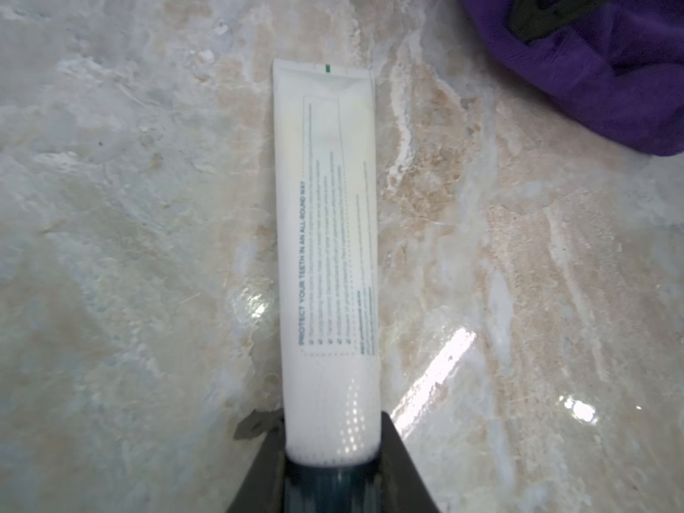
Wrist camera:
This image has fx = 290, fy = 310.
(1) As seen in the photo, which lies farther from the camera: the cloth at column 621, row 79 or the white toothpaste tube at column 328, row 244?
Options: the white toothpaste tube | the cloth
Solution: the cloth
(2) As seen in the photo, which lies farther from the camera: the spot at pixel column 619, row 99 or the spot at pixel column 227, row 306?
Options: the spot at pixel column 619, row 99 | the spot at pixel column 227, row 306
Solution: the spot at pixel column 619, row 99
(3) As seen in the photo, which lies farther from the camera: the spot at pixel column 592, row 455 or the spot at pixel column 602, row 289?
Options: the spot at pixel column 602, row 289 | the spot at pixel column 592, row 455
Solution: the spot at pixel column 602, row 289
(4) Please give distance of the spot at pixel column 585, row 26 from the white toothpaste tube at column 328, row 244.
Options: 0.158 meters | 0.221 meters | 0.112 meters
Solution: 0.158 meters
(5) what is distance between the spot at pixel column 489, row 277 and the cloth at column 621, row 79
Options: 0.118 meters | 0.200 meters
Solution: 0.118 meters
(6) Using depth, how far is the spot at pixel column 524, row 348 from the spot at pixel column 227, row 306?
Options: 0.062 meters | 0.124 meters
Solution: 0.124 meters
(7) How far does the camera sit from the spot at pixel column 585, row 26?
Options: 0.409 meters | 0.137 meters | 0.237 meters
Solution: 0.137 meters
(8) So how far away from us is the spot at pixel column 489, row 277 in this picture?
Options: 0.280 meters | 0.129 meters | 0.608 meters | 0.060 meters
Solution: 0.129 meters
